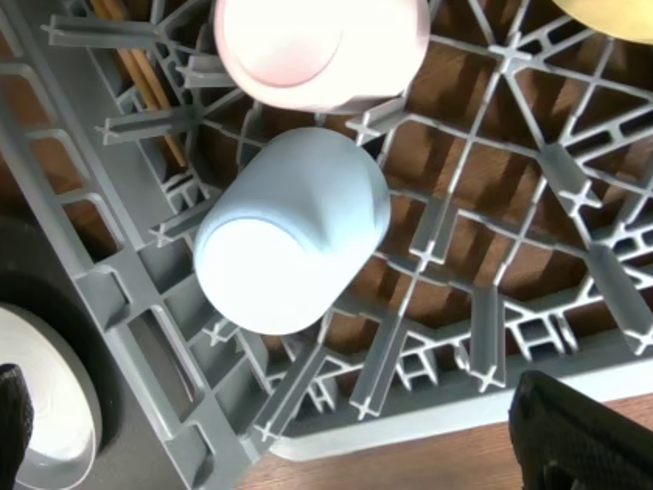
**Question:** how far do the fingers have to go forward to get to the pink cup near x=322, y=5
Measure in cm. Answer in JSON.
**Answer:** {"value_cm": 10.5}

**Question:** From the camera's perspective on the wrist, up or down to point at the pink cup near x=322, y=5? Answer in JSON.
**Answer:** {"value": "up"}

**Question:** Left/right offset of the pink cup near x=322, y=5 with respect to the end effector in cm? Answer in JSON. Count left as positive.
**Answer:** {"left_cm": -1.7}

